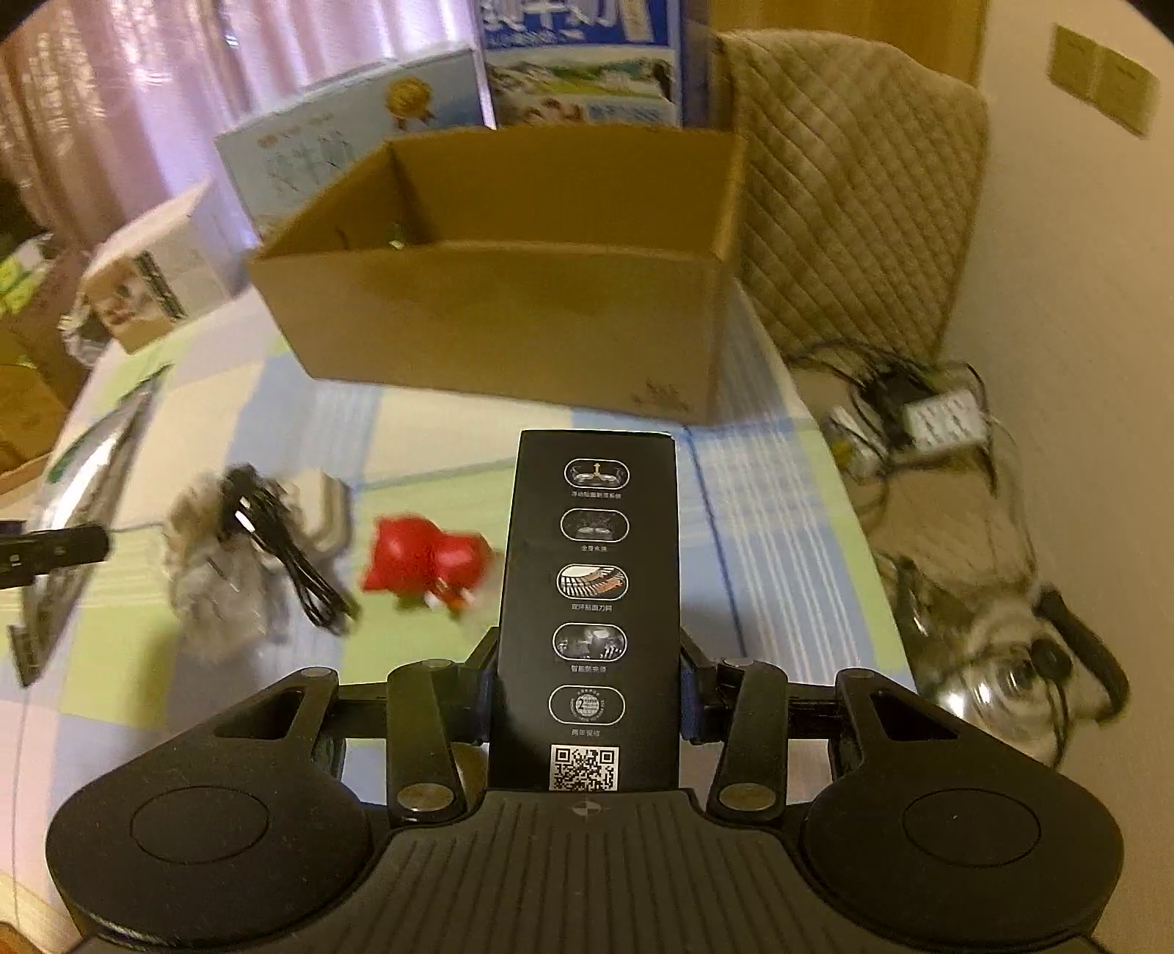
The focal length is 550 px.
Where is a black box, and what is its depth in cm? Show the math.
Position in the image: (588, 657)
Edge pixels: (502, 609), (679, 613)
Size in the image = √((679 - 502)² + (613 - 609)²) = 177 px
True size ≈ 3.8 cm
Depth = focal length · true size / size in the image = 550 · 3.8 / 177 = 11.8 cm
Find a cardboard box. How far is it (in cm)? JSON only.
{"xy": [585, 282], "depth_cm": 27.3}
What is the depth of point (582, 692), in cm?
10.9
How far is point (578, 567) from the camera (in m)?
0.12
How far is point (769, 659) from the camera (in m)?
0.26
